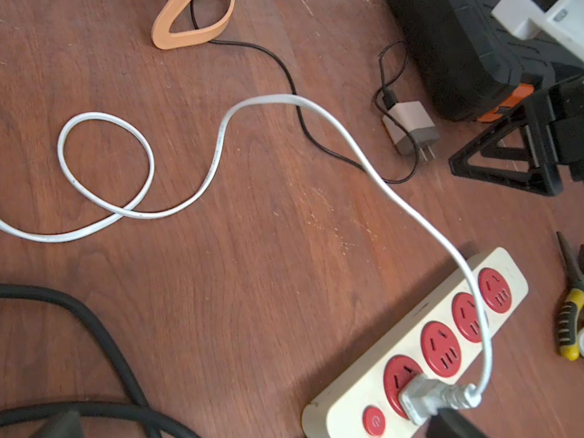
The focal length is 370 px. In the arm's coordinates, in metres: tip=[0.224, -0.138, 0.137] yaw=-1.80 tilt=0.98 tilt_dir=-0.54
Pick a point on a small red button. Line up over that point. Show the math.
Small red button: pixel (373, 422)
Going straight down, the gripper lands at: (162, 409)
Error right in the picture: about 0.120 m
Error up in the picture: about -0.008 m
Picture right, in the arm's axes = (cos(yaw), sin(yaw)) = (cos(-1.80), sin(-1.80)) = (-0.227, -0.974)
Picture up, in the arm's axes = (-sin(yaw), cos(yaw)) = (0.974, -0.227)
Move = error right * picture right + error up * picture up = 0.120 * (-0.227, -0.974) + (-0.008) * (0.974, -0.227) = (-0.035, -0.115) m
Target = tip + move = (0.224, -0.138) + (-0.035, -0.115) = (0.189, -0.253) m
Length of the move = sqrt((-0.035)^2 + (-0.115)^2) = 0.120 m
Lined up before the move (within 0.02 m)? 0.120 >= 0.02, so no
